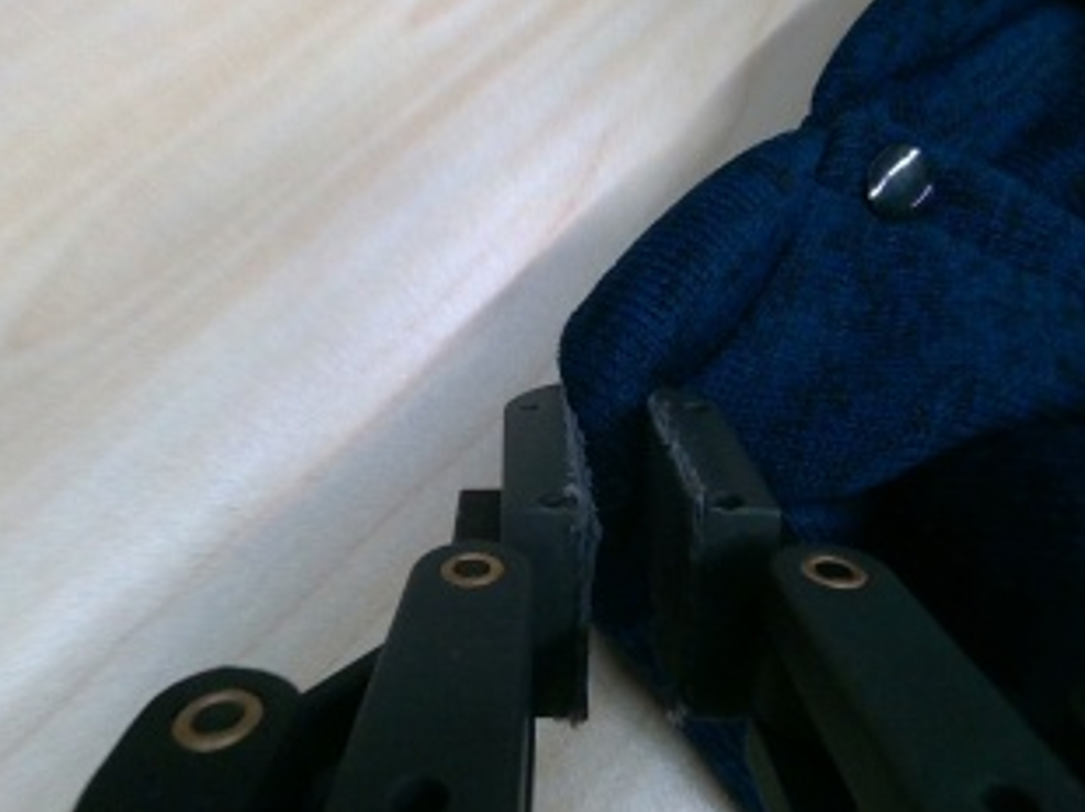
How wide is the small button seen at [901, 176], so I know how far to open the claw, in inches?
0.4
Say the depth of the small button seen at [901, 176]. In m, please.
0.113
